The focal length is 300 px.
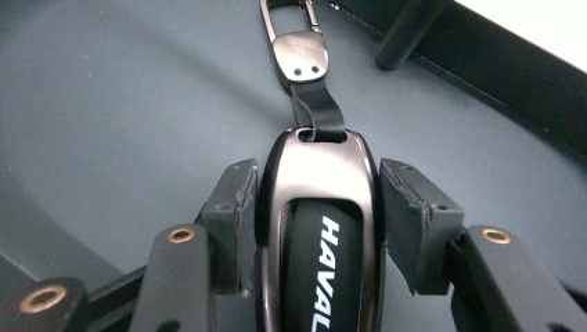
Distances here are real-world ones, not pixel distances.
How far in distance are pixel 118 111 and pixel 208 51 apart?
0.043 meters

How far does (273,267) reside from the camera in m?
0.081

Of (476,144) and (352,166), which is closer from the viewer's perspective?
(352,166)

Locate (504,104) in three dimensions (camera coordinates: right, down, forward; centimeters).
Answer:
(8.8, -2.5, 12.4)

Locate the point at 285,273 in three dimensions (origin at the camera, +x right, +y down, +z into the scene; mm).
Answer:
(-2, 29, 81)

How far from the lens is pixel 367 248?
8.2 centimetres

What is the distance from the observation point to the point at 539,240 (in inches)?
4.61

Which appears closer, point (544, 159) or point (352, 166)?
point (352, 166)

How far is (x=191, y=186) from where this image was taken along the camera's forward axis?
0.113 metres

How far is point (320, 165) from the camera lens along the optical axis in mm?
87

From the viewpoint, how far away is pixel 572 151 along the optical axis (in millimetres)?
123

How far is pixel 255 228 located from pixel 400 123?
74 mm

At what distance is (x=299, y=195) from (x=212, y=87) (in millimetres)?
65

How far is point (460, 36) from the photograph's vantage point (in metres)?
0.109

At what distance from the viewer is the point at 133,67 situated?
12.1 cm

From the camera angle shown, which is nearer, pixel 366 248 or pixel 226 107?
pixel 366 248

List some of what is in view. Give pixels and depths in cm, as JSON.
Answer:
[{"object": "short black strap", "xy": [314, 109], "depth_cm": 9.2}, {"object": "metal clip", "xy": [298, 53], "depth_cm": 11.5}, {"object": "black oval tray", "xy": [125, 104], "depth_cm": 11.8}, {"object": "dark metal car key fob", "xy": [319, 213], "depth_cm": 8.3}]

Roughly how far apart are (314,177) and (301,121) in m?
0.026
